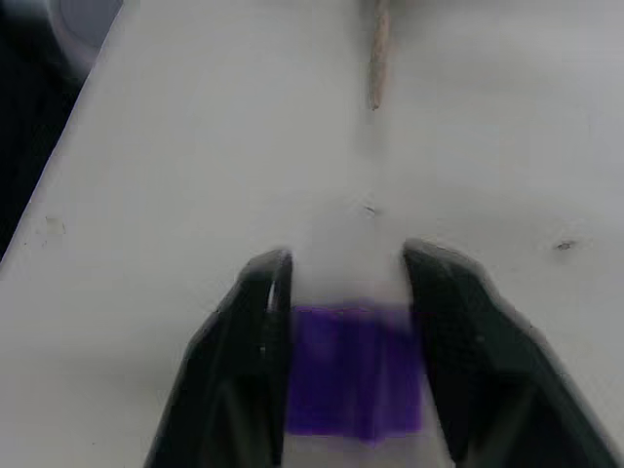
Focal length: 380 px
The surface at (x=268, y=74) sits 13.1 centimetres from the camera.
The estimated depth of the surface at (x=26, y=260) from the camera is 11.1 centimetres.
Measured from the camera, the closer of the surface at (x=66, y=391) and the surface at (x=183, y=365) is the surface at (x=183, y=365).
